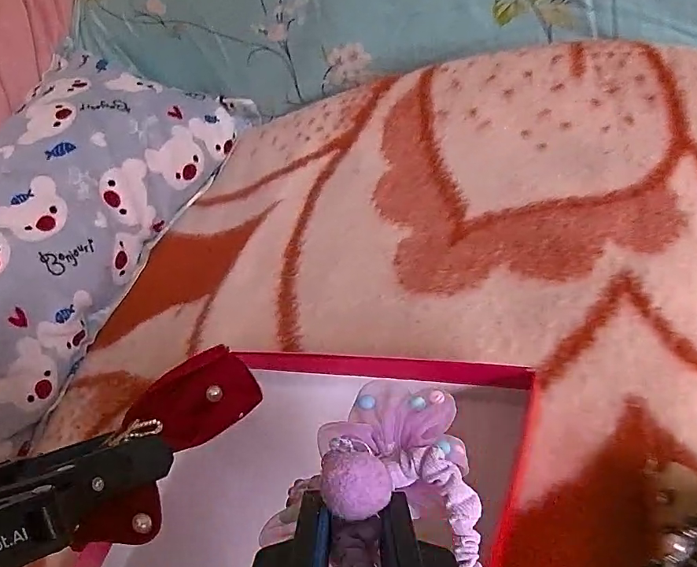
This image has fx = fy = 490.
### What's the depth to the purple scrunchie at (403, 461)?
0.117 m.

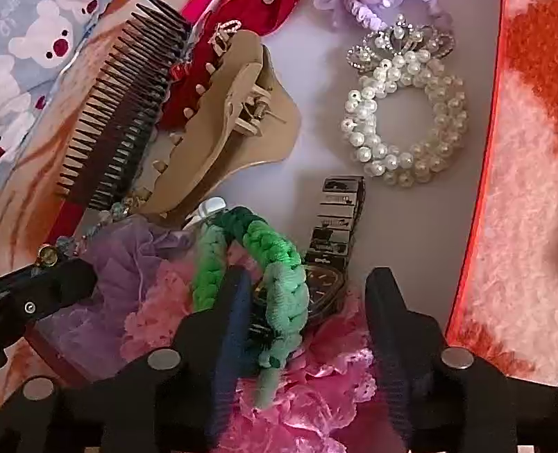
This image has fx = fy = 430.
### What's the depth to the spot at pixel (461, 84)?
0.154 m.

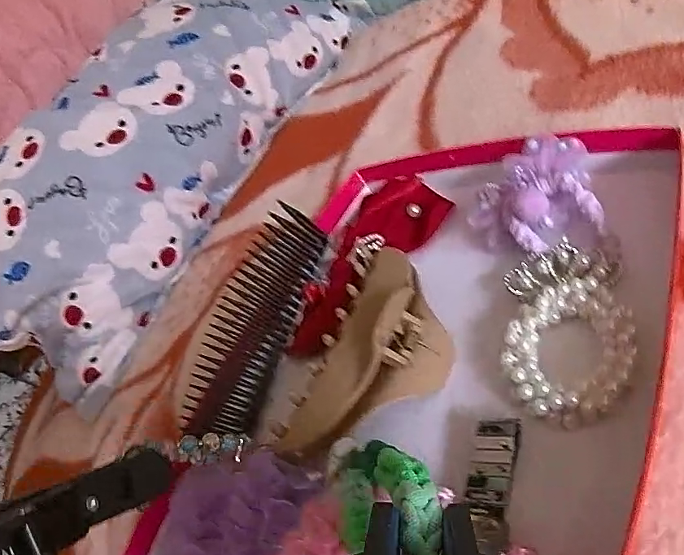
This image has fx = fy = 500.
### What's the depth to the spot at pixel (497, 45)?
0.391 m.

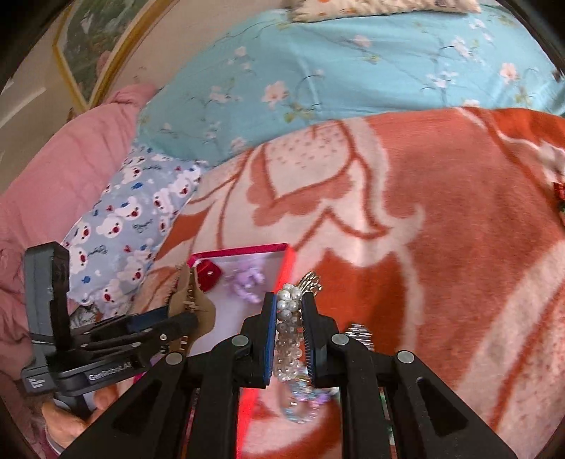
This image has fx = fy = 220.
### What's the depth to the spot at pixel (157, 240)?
0.512 m.

